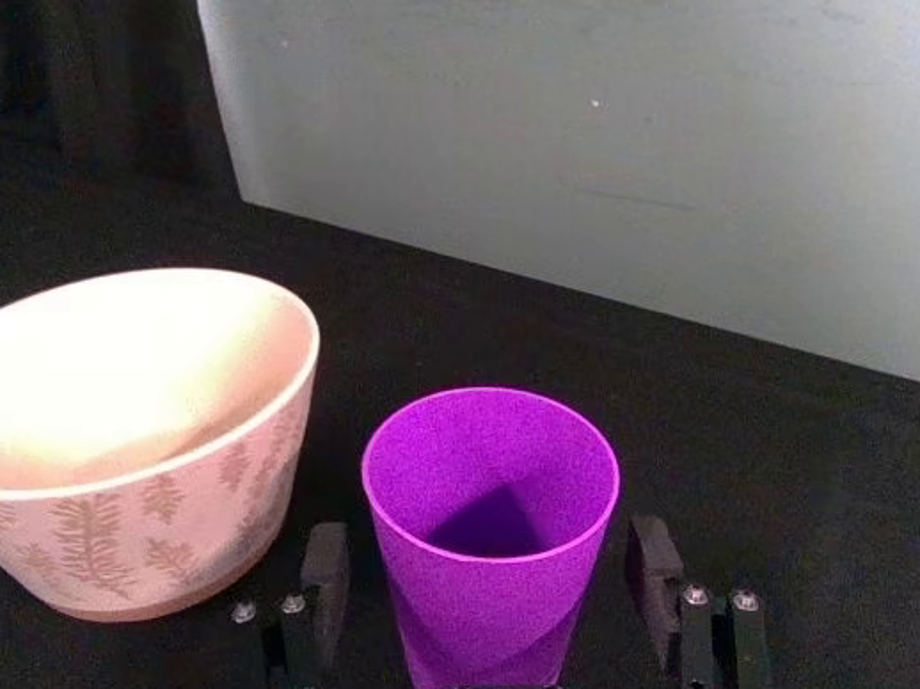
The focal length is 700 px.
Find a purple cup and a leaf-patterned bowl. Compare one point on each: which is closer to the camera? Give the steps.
Purple cup: pixel (489, 483), depth ~ 21.2 cm
Leaf-patterned bowl: pixel (107, 430), depth ~ 28.7 cm
Compare the depths: 21.2 < 28.7
Answer: purple cup
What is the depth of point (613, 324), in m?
0.390
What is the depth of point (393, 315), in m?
0.408
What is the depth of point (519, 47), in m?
0.698
